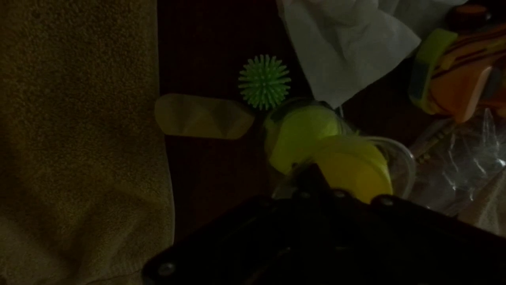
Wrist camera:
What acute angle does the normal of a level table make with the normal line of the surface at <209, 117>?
29°

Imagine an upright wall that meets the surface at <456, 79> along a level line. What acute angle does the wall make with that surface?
25°

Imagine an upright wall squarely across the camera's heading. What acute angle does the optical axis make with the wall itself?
40°

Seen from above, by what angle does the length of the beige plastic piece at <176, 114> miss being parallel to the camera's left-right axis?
13°

